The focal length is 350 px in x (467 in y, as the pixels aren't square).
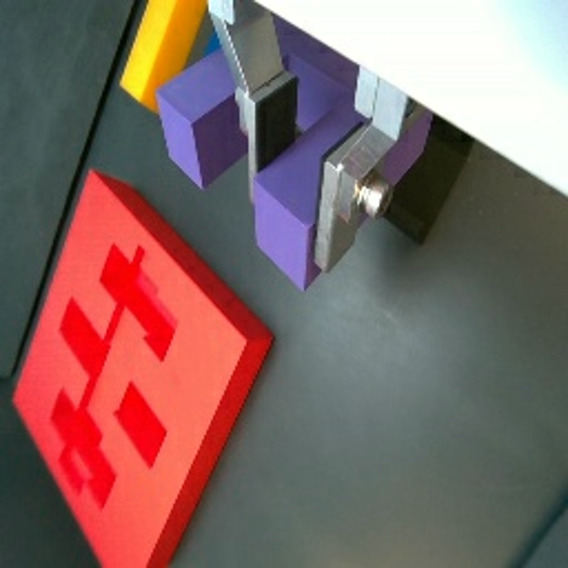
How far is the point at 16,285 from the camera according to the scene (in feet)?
1.511

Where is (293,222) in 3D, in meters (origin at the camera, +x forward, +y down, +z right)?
(0.145, -0.020, 0.007)

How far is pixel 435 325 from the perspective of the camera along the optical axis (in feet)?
0.870

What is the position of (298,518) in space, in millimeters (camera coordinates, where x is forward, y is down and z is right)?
(306, 154, 19)

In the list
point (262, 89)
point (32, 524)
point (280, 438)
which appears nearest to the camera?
point (262, 89)

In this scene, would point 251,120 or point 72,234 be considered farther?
point 72,234

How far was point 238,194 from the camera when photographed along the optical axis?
34.5 cm

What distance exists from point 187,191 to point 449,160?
0.828 feet

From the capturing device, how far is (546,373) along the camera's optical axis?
235 millimetres

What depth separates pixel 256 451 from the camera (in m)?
0.327

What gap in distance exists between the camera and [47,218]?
448 millimetres

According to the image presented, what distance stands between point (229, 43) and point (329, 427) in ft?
0.790

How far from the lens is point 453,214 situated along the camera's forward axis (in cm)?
26.3

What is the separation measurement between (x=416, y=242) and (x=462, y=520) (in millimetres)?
158

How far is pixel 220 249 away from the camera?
35.2 cm

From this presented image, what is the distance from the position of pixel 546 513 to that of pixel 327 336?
175 millimetres

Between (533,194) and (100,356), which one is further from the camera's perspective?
(100,356)

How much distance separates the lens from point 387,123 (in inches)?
4.24

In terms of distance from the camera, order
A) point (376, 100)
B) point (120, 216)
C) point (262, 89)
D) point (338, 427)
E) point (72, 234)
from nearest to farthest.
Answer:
point (376, 100)
point (262, 89)
point (338, 427)
point (120, 216)
point (72, 234)

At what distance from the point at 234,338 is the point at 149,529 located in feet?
0.520

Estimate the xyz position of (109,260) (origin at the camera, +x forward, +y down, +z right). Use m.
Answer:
(0.352, -0.020, -0.171)

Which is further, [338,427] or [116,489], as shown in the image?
[116,489]

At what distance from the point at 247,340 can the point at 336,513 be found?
5.32 inches
